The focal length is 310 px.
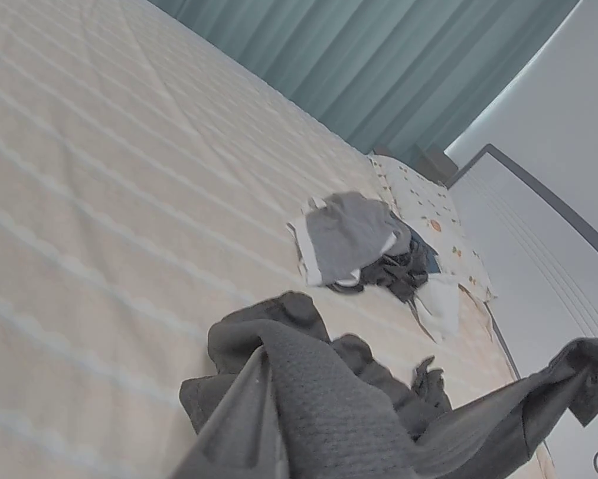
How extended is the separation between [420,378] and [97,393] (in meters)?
0.484

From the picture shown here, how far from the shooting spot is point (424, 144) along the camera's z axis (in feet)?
5.554

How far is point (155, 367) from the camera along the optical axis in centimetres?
26.6

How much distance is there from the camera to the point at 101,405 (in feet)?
0.700

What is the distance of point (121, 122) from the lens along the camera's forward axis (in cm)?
43.9

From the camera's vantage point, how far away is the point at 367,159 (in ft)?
4.408

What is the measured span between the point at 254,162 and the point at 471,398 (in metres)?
0.694

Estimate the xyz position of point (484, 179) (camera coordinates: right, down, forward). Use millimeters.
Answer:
(848, -249, 1252)

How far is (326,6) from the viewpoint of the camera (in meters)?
1.267

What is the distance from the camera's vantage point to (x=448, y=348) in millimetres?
655

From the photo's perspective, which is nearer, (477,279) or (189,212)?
(189,212)

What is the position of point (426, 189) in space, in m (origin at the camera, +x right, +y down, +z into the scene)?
(0.553, -0.204, 1.258)

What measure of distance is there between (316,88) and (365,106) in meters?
0.293

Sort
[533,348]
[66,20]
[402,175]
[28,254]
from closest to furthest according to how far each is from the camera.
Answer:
[28,254]
[66,20]
[533,348]
[402,175]

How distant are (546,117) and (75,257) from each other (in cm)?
166.3

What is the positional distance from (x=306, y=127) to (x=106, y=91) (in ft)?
2.563

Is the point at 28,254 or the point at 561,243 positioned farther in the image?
the point at 561,243

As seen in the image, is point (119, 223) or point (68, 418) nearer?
point (68, 418)

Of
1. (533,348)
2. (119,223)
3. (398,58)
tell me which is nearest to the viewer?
(119,223)

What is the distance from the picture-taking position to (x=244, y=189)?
558mm

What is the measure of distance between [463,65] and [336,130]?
81.5cm

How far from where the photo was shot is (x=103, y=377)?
228mm

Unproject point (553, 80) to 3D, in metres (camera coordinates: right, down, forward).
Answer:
(1.265, -0.726, 1.102)
